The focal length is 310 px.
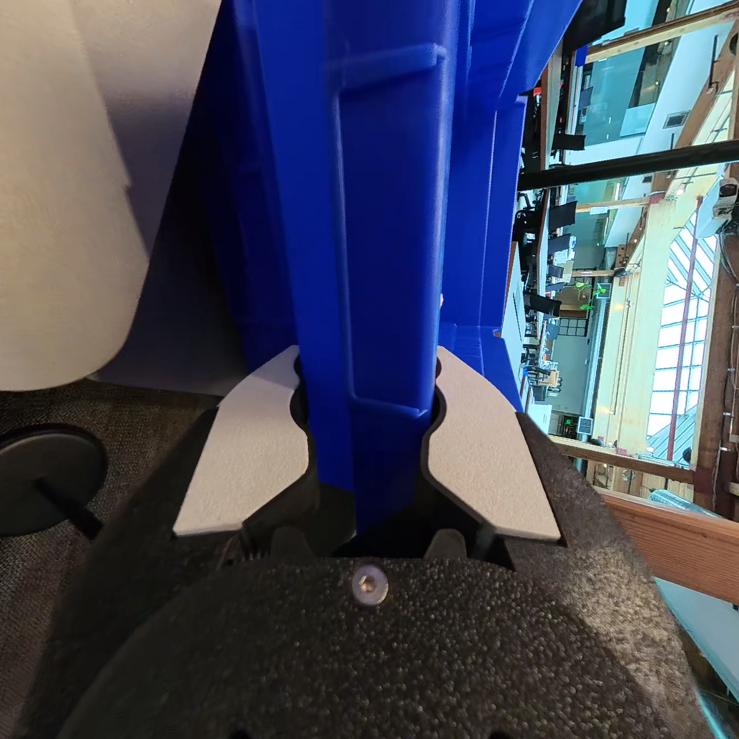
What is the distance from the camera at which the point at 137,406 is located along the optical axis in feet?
2.82

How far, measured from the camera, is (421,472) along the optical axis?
74 millimetres

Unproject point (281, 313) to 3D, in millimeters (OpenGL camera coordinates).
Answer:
(-43, 27, -153)

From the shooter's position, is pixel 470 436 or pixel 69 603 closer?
pixel 69 603

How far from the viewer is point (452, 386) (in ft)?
0.34

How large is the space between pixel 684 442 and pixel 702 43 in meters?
6.12

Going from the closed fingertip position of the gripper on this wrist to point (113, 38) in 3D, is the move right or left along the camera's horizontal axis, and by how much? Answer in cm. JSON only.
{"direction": "left", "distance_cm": 7.5}

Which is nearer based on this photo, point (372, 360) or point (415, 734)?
point (415, 734)

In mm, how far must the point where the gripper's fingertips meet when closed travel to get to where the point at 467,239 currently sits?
234

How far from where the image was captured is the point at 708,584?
2.624ft

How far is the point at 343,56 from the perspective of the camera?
5.9 cm

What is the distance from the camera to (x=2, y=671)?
69.0 centimetres

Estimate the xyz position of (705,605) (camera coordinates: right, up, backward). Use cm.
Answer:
(356.5, -250.7, -329.2)

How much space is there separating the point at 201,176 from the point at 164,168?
6.0 centimetres

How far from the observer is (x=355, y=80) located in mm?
60

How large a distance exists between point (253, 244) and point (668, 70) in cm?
828.3

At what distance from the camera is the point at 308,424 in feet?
0.36

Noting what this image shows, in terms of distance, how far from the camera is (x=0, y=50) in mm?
75

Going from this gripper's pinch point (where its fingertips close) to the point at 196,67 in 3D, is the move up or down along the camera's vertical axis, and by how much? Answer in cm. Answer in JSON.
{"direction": "up", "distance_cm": 10.0}

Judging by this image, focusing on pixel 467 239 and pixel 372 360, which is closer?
pixel 372 360

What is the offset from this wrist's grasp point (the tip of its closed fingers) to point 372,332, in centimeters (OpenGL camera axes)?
(0.1, 0.1, 6.2)

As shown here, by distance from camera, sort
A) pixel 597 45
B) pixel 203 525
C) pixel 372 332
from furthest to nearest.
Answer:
pixel 597 45 → pixel 372 332 → pixel 203 525

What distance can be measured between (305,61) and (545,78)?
245.3cm

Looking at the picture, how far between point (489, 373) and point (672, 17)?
839.6cm

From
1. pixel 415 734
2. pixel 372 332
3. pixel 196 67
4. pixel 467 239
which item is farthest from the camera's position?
pixel 467 239

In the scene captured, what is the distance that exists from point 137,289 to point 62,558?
106.1 centimetres

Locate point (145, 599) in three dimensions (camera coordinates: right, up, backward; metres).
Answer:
(-0.037, -0.038, -0.051)
